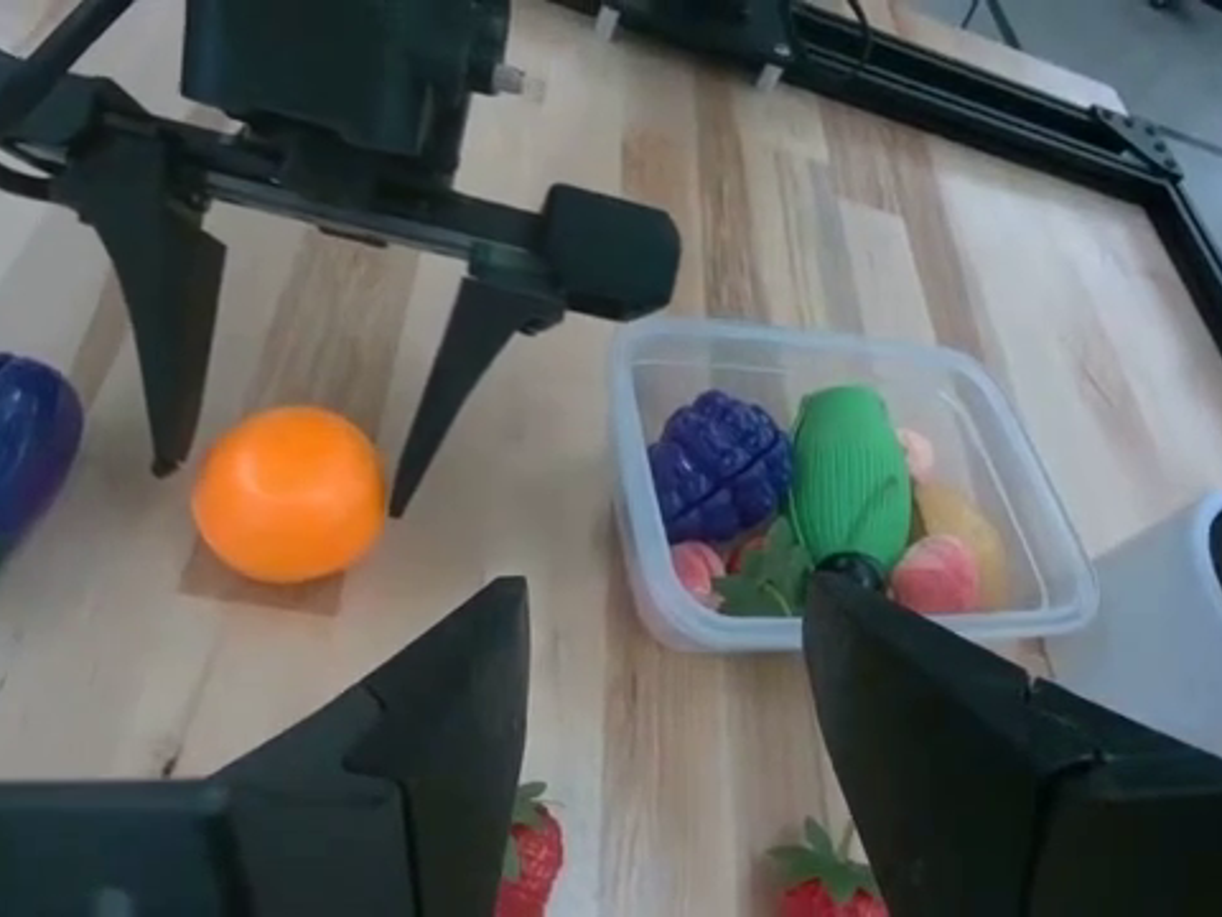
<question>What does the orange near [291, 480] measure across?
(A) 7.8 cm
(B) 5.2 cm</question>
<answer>B</answer>
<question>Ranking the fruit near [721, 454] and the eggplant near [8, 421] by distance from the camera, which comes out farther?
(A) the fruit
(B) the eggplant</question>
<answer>A</answer>
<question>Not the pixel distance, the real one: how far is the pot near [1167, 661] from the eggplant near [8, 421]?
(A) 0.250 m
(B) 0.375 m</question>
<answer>B</answer>
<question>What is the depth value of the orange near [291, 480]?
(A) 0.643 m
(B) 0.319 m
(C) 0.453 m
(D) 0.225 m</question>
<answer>D</answer>
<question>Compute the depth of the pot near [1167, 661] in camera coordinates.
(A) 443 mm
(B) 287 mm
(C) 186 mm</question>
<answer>B</answer>
